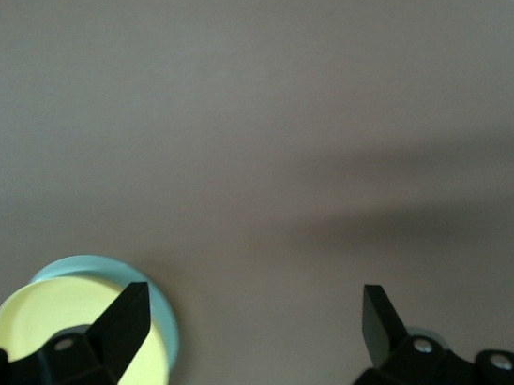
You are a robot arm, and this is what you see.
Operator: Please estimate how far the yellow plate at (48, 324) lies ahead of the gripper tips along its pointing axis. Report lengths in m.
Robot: 0.200 meters
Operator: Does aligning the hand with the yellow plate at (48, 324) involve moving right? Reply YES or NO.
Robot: NO
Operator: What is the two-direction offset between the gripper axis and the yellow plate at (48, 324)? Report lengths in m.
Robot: left: 0.235 meters; down: 0.135 meters
